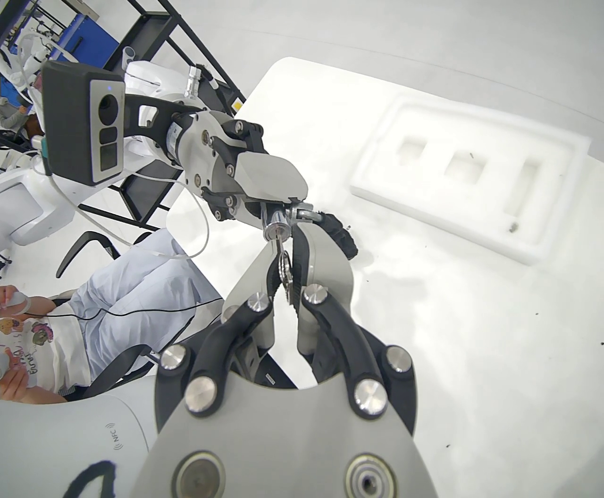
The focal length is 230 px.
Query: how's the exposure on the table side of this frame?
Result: Very bright, close to washed out
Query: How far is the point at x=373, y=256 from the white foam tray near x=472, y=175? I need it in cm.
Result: 20.7 centimeters.
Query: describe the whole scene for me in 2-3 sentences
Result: A wrist camera looks down over a gripper's grey and black fingers, with a second robot arm reaching in from the upper left so the two grippers meet around a small metal item. A white table with a white foam tray that has cut-out recesses is on the right. On the left, a person in light trousers is sitting on a chair, with black metal racks and other white robot equipment behind.
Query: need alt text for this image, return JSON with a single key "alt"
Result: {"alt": "Wrist camera view of two robot grippers meeting around a small metal item beside a white table with a foam tray"}
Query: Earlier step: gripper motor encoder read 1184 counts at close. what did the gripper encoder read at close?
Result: 1184 counts
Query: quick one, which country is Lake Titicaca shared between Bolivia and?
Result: Peru
